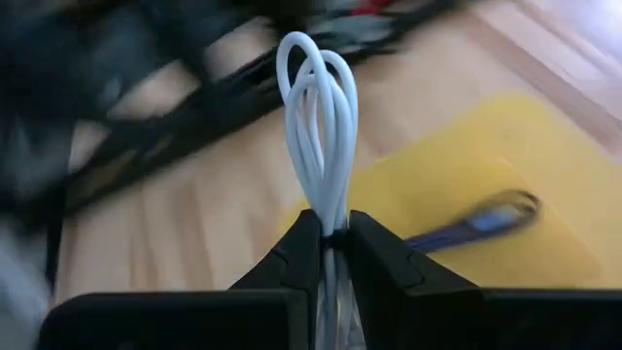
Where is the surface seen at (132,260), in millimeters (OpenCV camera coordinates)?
(-188, 89, 330)

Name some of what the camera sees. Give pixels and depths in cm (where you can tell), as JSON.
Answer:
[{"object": "coiled white cord", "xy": [316, 126]}, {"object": "yellow bin", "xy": [486, 185], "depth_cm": 24.9}]

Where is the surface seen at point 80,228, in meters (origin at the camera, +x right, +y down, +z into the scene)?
(-0.281, 0.065, 0.381)

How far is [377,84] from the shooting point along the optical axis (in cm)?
32.8

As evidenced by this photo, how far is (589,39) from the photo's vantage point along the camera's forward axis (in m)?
0.274

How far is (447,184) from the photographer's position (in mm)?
258

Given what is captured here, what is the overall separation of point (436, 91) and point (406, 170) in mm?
89

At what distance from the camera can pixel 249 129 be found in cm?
35.9

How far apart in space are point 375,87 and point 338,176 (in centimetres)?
25.5

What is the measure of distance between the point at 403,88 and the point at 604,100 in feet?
0.514

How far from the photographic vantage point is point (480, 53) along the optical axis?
12.05 inches

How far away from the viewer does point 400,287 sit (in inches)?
2.44

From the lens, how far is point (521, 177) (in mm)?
241

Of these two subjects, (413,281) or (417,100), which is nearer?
(413,281)

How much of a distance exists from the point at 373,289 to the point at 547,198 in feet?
0.713

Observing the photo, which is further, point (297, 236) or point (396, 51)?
point (396, 51)

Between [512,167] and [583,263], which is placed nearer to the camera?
[583,263]

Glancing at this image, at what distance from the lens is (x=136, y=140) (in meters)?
0.362
